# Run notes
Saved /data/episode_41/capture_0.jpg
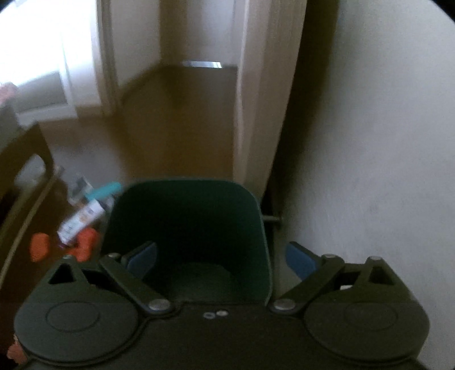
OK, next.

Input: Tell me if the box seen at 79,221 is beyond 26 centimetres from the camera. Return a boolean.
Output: true
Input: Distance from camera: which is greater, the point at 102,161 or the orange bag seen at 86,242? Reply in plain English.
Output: Depth comparison of the point at 102,161 and the orange bag seen at 86,242: the farther is the point at 102,161.
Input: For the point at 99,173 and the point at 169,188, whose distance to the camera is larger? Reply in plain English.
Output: Between the point at 99,173 and the point at 169,188, the one lying at greater depth is the point at 99,173.
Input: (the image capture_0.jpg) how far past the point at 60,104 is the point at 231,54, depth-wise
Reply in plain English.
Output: Along the optical axis, the point at 231,54 is offset behind the point at 60,104 by 72 centimetres.
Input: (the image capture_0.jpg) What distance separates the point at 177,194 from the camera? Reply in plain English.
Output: The distance from the camera to the point at 177,194 is 33 centimetres.
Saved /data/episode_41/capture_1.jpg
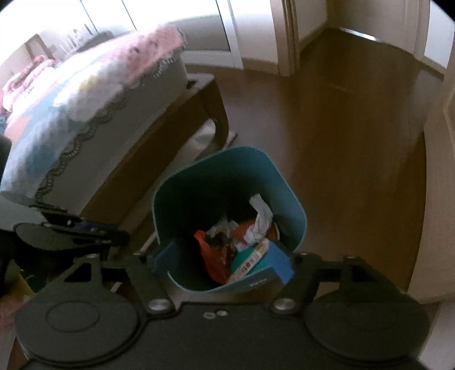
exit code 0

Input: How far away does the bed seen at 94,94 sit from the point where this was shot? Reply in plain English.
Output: The camera sees the bed seen at 94,94 at a depth of 31 centimetres.
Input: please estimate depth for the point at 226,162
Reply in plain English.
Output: The depth of the point at 226,162 is 40 centimetres.
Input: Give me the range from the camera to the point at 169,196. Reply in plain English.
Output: Looking through the camera, the point at 169,196 is about 39 centimetres away.
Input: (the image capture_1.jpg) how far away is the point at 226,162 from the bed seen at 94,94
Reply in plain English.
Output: distance from the bed seen at 94,94 to the point at 226,162 is roughly 30 centimetres
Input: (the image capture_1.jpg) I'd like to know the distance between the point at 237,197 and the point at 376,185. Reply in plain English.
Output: Straight-line distance, the point at 237,197 to the point at 376,185: 46 centimetres.
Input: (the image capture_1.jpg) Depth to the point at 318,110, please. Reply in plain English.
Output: The distance from the camera to the point at 318,110 is 77 centimetres.
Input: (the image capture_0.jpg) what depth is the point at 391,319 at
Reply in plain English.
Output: The point at 391,319 sits 4 centimetres from the camera.
